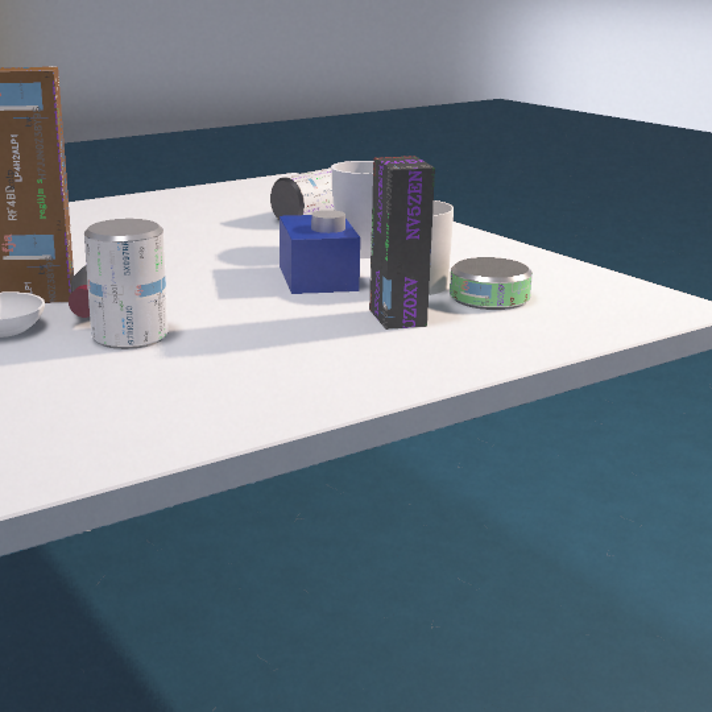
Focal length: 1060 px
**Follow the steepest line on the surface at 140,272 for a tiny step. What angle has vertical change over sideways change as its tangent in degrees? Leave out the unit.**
90

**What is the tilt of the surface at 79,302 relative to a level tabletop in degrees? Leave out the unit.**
90

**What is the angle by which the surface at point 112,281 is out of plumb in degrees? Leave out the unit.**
0

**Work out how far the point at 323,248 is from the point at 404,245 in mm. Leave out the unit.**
142

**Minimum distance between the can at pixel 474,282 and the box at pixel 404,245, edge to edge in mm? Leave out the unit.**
52

